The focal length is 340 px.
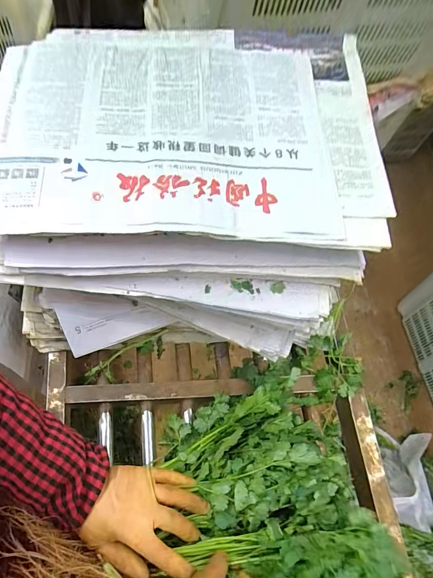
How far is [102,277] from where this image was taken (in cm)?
37.8

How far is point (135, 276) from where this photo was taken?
15.33 inches

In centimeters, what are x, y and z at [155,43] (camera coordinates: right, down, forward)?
(-8.4, -28.5, 50.6)

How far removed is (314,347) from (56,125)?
433mm

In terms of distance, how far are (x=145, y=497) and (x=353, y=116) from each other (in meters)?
0.505

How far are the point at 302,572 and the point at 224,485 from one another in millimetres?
109

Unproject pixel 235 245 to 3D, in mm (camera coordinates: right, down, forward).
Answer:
(15, -36, 387)

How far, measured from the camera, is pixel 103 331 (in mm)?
444

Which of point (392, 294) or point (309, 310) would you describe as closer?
point (309, 310)

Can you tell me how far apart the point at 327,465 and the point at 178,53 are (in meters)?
0.536

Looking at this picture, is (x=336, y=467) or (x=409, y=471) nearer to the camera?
(x=336, y=467)

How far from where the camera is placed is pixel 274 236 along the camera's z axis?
390 mm

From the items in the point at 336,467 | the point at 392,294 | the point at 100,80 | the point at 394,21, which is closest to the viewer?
the point at 336,467

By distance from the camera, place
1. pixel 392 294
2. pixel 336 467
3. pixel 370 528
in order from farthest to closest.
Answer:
pixel 392 294 → pixel 336 467 → pixel 370 528

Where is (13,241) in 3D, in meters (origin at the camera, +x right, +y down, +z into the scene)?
(-0.211, -0.045, 0.349)

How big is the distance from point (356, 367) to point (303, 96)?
35.6cm

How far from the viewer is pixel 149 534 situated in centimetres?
28.9

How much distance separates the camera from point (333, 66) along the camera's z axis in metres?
0.556

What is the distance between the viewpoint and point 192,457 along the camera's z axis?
0.382 m

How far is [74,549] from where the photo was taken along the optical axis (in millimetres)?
293

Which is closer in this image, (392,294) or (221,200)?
(221,200)

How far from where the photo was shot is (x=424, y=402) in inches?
57.28

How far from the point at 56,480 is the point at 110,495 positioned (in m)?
0.060
